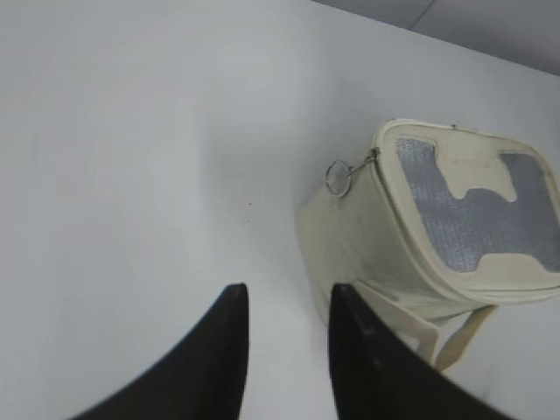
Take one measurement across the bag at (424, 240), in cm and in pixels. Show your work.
Actual size ~ 23.3 cm
Opposite edges: (319, 312), (543, 160)
Size in the image = sqrt((543 - 319)**2 + (312 - 160)**2) = 271 px
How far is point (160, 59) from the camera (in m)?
0.43
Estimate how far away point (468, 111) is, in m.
0.58
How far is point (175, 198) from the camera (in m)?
0.38
